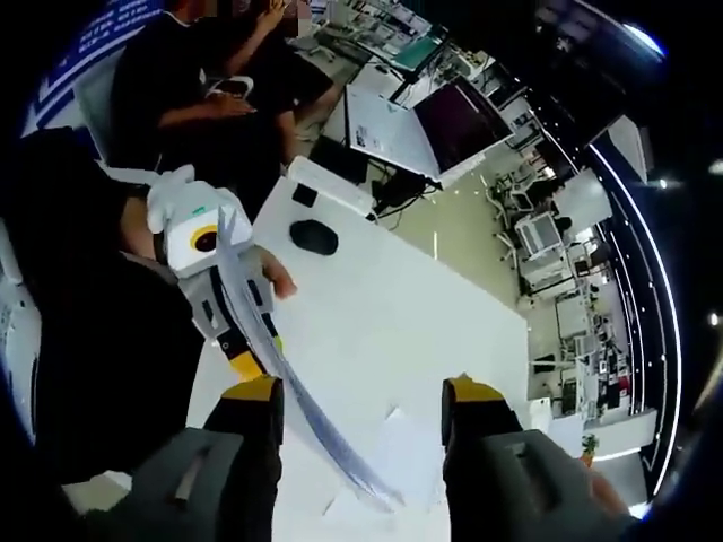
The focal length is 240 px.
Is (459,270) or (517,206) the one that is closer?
(459,270)

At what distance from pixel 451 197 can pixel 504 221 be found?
52.46 inches

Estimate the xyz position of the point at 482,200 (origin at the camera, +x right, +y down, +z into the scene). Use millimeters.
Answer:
(1878, -1147, 3233)

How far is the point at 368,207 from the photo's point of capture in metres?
0.587

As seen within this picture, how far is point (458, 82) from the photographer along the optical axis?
51.3 cm

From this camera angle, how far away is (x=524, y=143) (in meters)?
3.887

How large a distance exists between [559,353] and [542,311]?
4.495ft

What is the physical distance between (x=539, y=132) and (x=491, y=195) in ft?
8.593

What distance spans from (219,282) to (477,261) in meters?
2.660

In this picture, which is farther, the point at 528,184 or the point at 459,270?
the point at 528,184

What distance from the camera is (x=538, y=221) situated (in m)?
2.273

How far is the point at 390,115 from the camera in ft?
1.896

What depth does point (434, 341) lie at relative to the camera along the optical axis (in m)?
0.561

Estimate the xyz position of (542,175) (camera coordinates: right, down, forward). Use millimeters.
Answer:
(3220, -1758, 3056)

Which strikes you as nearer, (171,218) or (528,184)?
(171,218)

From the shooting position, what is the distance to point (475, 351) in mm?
643

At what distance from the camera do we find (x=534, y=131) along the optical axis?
142.59 inches

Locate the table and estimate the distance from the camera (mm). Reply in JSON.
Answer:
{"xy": [395, 316], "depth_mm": 523}
